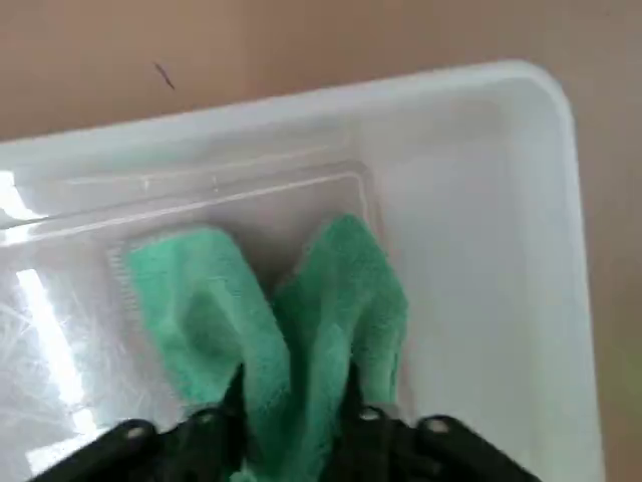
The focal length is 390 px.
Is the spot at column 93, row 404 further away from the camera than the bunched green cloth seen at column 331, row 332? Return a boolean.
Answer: True
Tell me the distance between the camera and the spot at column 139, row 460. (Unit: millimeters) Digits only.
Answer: 97
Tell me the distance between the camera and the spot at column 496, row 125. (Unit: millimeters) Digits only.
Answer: 195
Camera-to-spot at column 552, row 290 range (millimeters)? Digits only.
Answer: 219
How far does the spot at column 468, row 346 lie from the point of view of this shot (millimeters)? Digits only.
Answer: 212
